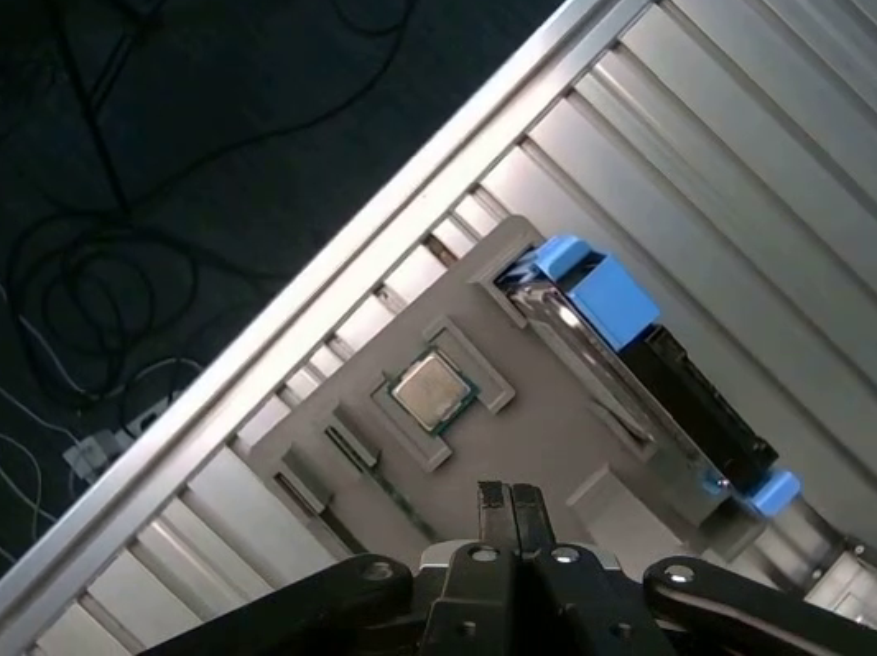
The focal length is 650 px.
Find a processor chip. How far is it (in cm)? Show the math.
Position in the image: (431, 388)
Opposite edges: (409, 367), (455, 415)
Apparent size = sqrt((455 - 409)^2 + (415 - 367)^2) = 66 px
Real size ≈ 3.6 cm
Depth = focal length * real size / apparent size = 650 * 3.6 / 66 = 35.5 cm
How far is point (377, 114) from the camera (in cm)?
119.7
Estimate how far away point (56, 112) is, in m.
1.172
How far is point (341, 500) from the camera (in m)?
0.360
